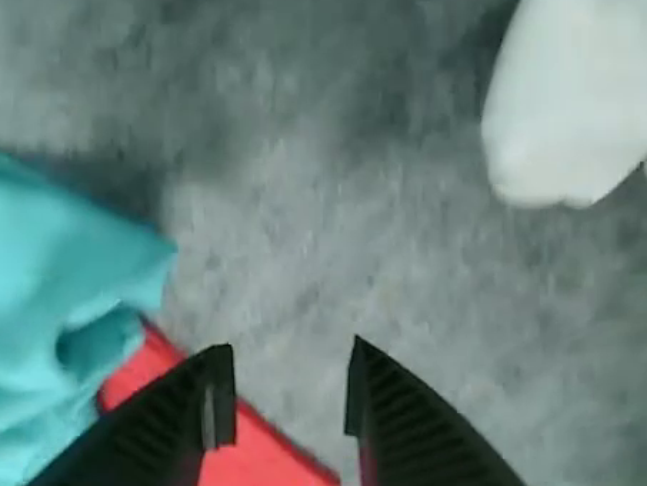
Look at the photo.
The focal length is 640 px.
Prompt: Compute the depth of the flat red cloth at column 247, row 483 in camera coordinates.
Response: 19.1 centimeters

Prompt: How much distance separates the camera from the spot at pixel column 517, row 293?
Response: 17.9 centimeters

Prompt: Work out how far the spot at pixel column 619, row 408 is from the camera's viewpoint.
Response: 20.0 centimeters

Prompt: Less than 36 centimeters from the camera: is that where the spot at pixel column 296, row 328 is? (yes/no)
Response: Yes

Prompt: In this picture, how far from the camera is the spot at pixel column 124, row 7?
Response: 13.4 centimeters

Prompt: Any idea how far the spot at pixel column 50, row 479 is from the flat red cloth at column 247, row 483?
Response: 10.9 centimeters

